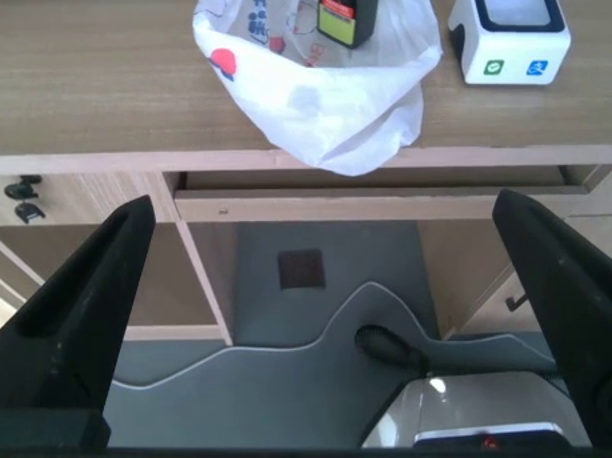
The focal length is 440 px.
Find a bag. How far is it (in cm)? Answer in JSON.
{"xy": [330, 97], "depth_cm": 37.1}
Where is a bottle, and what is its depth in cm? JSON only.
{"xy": [336, 27], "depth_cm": 50.1}
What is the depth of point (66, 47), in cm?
51.9
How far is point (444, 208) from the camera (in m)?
0.545
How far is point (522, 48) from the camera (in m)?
0.441
